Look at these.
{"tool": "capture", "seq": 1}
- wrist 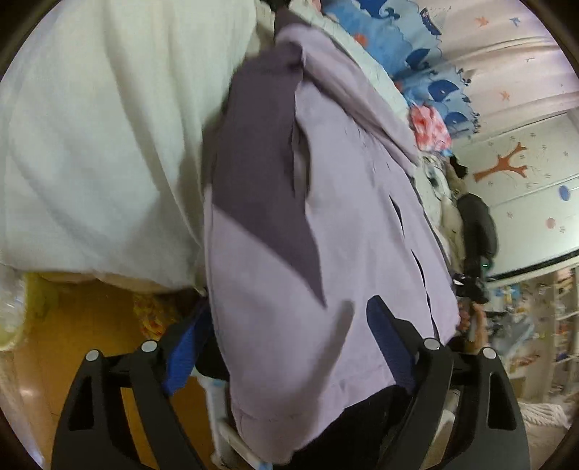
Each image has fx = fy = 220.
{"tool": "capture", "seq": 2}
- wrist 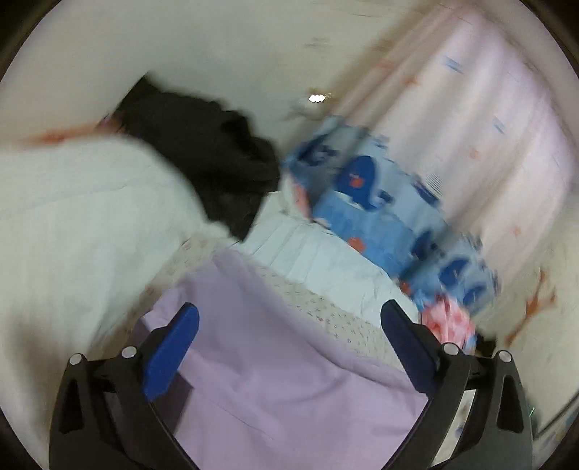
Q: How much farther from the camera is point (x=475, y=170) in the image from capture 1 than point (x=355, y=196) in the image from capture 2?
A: 40.3 cm
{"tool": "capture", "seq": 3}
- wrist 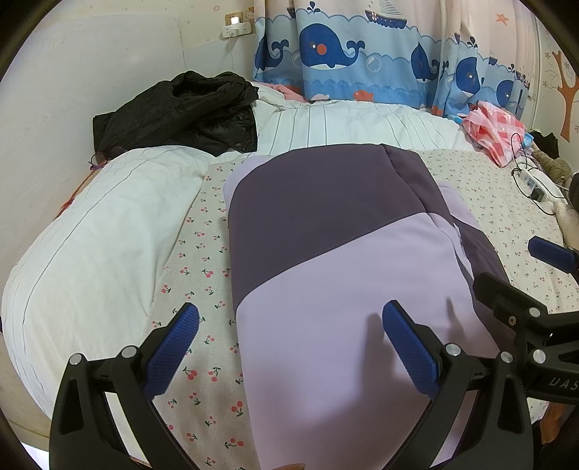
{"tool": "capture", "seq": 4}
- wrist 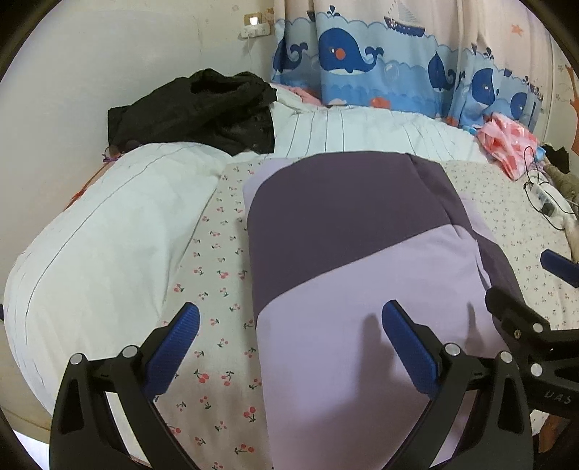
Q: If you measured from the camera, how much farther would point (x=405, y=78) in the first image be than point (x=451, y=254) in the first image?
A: Approx. 17.0 cm
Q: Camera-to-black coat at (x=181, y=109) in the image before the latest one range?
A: Approx. 45.6 cm
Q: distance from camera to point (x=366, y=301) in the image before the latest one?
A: Approx. 12.9 cm
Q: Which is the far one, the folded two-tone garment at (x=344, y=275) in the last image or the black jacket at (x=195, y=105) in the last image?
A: The black jacket
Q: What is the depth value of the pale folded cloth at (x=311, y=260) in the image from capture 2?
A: Approx. 76.5 cm
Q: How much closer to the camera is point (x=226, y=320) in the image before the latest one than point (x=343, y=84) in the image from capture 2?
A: 67.4 cm
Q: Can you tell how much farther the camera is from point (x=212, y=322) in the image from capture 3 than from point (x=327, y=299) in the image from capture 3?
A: Approx. 11.9 cm
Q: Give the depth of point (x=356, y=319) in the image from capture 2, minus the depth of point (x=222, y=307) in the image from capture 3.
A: 40.2 cm
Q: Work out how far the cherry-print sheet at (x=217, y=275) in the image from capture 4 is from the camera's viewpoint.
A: Approx. 30.5 cm
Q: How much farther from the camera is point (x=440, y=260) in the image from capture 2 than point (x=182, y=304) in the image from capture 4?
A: 70.0 cm
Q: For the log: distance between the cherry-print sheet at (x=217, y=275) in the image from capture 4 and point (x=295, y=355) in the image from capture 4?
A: Approx. 20.8 cm
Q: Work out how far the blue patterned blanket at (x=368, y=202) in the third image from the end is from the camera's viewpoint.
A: Approx. 100.5 cm
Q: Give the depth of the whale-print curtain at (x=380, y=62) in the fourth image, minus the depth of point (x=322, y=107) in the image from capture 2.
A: -31.4 cm
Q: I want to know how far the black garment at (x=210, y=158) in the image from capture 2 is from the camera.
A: Approx. 49.2 cm
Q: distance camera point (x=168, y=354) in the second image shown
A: Approx. 7.4 cm
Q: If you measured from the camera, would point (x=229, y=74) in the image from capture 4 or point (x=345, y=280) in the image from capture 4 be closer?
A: Point (x=345, y=280) in the image from capture 4
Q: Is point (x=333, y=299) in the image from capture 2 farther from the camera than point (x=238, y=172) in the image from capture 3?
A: Yes
